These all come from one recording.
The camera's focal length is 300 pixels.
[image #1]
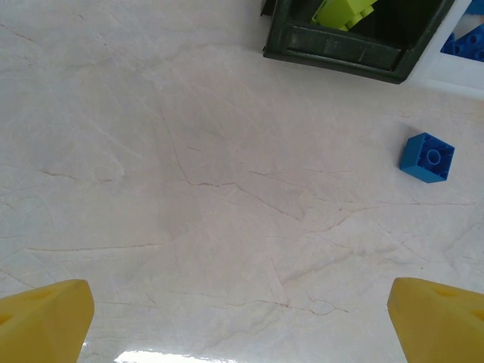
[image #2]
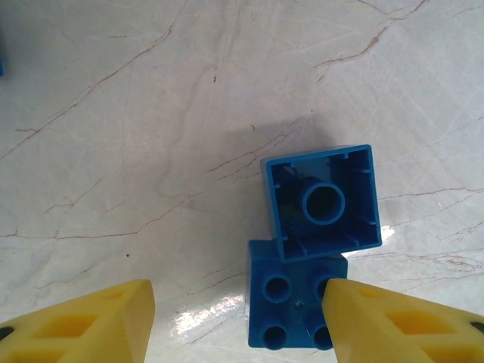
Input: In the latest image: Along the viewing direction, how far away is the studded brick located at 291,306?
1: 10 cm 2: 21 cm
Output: 1
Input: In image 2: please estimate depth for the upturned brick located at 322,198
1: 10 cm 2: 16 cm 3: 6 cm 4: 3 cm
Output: 1
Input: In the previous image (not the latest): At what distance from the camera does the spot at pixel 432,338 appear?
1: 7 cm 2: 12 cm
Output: 1
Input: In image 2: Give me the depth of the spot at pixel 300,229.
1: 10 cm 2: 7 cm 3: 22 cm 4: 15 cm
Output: 1
